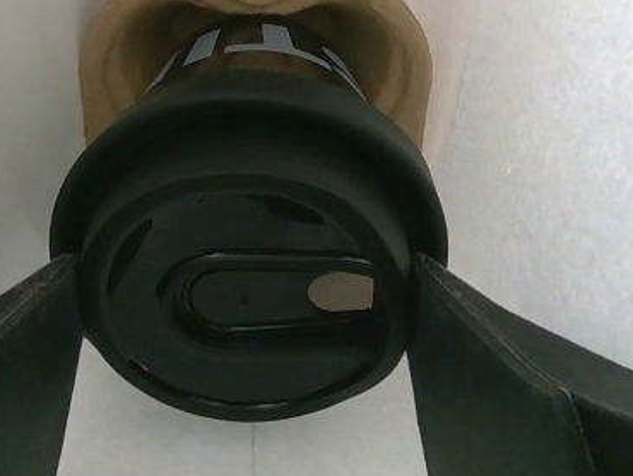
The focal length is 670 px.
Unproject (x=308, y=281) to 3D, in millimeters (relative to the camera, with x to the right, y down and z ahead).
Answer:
(-2, 8, 136)

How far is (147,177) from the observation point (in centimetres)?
12.2

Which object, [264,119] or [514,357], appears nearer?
[514,357]

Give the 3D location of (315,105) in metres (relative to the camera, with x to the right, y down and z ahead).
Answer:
(0.000, -0.025, 0.127)

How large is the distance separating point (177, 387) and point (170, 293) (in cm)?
2.7

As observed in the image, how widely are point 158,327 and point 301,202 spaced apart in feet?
0.14

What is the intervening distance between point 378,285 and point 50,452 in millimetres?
68

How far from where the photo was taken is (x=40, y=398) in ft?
0.37

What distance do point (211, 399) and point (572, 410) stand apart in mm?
95

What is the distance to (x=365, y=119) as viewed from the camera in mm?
130

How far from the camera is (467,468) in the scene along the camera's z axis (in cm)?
11.0

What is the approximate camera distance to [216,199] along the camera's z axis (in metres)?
0.12

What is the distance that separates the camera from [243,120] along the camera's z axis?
0.418 feet

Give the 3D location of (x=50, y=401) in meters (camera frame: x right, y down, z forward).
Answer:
(-0.048, 0.029, 0.118)

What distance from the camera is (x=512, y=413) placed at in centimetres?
9.1

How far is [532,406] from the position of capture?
0.278 feet

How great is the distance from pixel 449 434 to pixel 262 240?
4.7 centimetres

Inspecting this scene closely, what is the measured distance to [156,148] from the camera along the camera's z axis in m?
0.13

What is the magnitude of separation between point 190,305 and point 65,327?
2.6cm

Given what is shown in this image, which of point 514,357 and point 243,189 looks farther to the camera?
point 243,189
